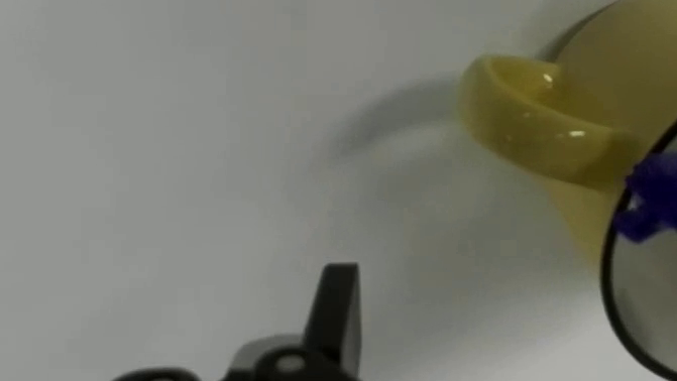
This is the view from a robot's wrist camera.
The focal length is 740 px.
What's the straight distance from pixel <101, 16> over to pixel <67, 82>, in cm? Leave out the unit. 2.3
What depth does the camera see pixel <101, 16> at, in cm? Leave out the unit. 22.4
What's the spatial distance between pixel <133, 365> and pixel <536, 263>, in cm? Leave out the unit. 15.4
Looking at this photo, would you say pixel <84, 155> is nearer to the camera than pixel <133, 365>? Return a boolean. True
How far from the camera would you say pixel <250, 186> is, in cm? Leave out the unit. 25.1
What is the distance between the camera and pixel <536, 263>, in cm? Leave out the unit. 27.2
